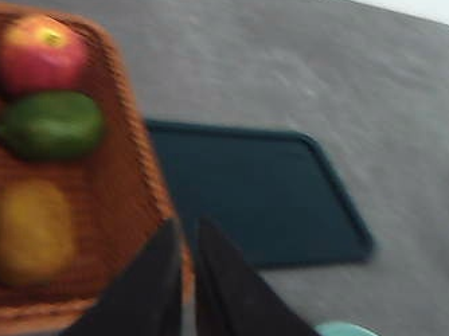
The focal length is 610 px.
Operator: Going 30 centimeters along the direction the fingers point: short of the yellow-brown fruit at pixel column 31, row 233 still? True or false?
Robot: false
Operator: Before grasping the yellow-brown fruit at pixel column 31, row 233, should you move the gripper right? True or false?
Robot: false
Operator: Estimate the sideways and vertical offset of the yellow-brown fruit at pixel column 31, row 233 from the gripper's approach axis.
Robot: 10.0 centimeters to the left, then 14.8 centimeters down
